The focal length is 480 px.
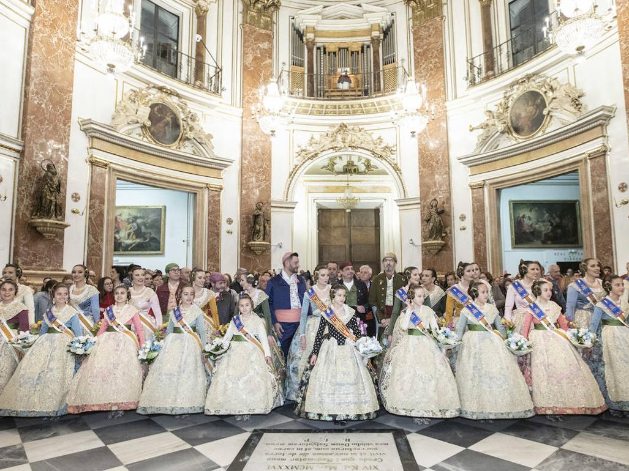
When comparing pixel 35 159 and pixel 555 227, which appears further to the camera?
pixel 555 227

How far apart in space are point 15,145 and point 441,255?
9223mm

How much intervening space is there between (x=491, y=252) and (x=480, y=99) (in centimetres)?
365

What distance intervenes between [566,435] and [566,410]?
349 mm

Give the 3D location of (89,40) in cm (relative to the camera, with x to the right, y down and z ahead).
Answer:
(-451, -391, 945)

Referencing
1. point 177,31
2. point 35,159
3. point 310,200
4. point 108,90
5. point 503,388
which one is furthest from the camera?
point 310,200

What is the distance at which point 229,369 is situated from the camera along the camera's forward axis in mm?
4425

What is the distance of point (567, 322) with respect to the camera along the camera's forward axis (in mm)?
4726

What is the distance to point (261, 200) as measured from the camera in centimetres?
1211

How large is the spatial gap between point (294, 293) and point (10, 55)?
6.87m

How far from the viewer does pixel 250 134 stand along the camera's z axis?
12.2 meters

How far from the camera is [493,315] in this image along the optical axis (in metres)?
4.70

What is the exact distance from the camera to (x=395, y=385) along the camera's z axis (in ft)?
14.3

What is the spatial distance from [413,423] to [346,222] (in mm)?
11600

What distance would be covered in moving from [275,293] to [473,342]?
227 centimetres

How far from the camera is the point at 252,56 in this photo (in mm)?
12405

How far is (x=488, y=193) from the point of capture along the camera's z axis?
11034 millimetres

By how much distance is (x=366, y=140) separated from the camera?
1279 centimetres

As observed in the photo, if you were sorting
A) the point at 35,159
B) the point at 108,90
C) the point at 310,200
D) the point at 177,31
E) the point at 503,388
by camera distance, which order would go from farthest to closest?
1. the point at 310,200
2. the point at 177,31
3. the point at 108,90
4. the point at 35,159
5. the point at 503,388

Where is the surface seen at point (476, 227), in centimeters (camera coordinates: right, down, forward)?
(376, -18, 1114)

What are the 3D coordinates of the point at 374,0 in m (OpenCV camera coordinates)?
(1.66, -6.53, 13.25)

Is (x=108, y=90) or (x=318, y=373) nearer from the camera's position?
(x=318, y=373)

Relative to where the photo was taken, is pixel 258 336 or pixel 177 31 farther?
pixel 177 31
